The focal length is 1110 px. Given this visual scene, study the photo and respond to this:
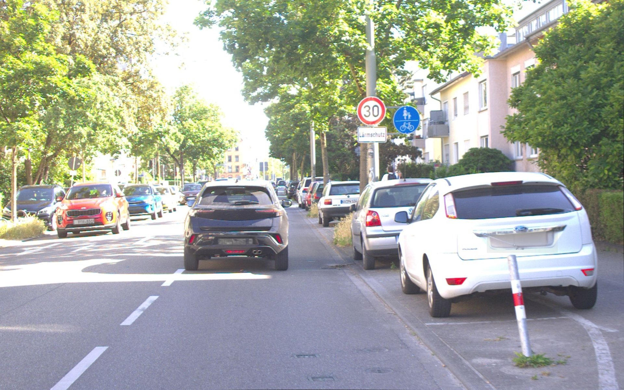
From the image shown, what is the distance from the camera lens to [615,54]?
20.4 meters

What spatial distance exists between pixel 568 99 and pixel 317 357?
41.4 feet

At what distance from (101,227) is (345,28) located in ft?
45.8

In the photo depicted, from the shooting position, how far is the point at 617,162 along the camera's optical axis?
20.0 metres

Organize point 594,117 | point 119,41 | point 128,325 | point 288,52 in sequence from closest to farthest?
point 128,325, point 594,117, point 288,52, point 119,41

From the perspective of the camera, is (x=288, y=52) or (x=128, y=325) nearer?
(x=128, y=325)

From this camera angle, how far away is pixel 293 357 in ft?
31.1

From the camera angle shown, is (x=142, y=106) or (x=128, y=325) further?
(x=142, y=106)

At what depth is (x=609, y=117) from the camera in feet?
65.5

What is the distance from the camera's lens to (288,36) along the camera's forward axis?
73.7ft

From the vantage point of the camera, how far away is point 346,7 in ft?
72.7

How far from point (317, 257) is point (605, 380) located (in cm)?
1378

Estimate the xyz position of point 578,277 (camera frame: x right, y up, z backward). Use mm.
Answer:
(2654, -849, -11025)

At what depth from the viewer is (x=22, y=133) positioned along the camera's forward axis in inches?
1314

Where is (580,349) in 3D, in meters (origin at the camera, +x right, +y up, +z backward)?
(2.26, -1.31, -9.30)

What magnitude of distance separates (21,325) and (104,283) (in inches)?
177

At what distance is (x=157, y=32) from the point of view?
60.0 metres

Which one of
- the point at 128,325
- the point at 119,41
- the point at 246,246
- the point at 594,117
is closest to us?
the point at 128,325

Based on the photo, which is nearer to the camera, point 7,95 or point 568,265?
point 568,265

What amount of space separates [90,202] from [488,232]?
23828 mm

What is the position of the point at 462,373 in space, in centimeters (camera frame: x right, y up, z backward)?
(116, -139, -850)

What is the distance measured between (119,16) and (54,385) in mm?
50185

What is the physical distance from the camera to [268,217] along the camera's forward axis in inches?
712
